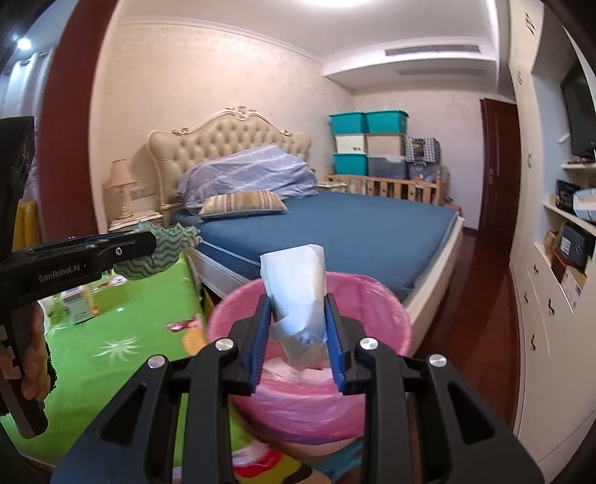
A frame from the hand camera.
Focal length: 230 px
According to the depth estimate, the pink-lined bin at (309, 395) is 15 cm from the camera.
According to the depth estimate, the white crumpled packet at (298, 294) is 12 cm from the camera.
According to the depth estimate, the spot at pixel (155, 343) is 23 cm from the camera.
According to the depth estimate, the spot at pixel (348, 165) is 324 cm from the camera.
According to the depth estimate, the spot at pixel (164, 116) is 168 cm from the camera.
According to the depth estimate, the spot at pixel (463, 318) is 121 cm from the camera.
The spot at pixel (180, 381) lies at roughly 6 cm from the camera.
